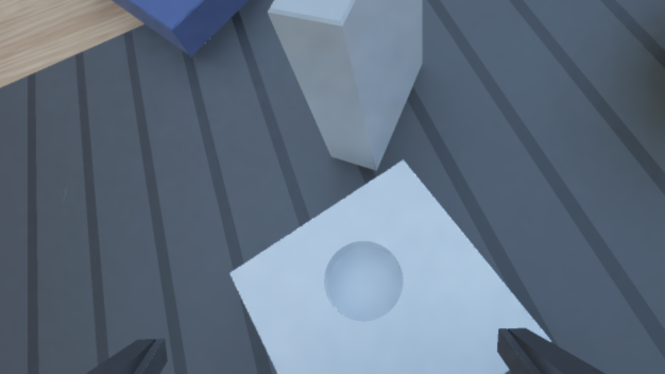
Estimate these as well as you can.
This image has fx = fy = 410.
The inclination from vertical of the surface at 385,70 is 0°.
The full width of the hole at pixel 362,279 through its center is 30 mm.
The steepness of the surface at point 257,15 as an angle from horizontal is 0°.
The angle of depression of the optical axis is 65°.
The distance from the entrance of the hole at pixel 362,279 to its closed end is 8 mm.
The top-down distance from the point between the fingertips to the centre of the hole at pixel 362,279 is 24 mm.
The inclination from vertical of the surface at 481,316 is 90°.
